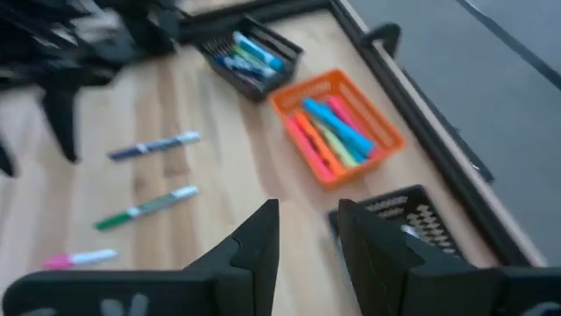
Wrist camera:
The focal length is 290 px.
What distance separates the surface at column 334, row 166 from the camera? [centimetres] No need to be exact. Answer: Maybe 36 cm.
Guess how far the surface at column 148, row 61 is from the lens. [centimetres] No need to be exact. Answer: It's roughly 54 cm from the lens.
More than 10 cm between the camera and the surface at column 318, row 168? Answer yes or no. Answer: Yes
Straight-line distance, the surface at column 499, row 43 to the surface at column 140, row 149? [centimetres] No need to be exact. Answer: It's about 208 cm.
